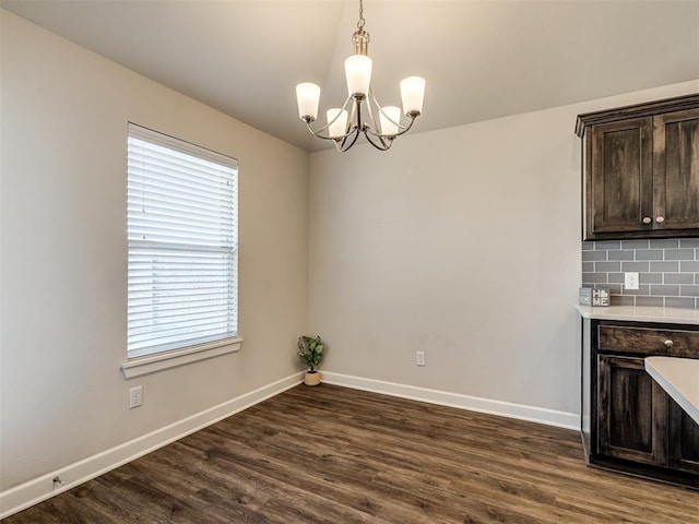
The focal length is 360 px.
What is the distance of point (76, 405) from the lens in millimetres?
2125

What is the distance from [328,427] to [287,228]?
6.42 feet

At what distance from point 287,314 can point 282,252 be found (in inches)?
25.8

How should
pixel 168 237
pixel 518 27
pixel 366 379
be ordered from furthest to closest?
pixel 366 379
pixel 168 237
pixel 518 27

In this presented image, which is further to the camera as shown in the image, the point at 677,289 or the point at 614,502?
the point at 677,289

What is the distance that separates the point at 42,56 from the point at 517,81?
2965 millimetres

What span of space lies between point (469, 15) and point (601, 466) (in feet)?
9.33

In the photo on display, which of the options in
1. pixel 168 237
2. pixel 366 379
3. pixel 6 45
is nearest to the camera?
pixel 6 45

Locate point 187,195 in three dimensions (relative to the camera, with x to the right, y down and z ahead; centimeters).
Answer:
(-124, -51, 278)

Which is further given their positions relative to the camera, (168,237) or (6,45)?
(168,237)

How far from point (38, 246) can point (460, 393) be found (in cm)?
323

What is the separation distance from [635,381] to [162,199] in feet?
10.8

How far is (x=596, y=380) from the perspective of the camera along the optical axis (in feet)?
7.39

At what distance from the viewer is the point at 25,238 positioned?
1.92 m

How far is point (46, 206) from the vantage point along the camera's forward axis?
6.55ft

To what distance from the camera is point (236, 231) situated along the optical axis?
3189mm

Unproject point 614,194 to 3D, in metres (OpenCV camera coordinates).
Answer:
(1.77, -0.45, 2.43)

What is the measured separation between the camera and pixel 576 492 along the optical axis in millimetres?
1993

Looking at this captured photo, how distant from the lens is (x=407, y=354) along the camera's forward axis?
3506mm

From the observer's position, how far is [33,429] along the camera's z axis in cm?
194

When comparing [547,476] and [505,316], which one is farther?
[505,316]

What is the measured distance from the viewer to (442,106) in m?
2.98

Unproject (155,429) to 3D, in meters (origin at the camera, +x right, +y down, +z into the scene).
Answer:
(-1.35, 1.17, 2.53)
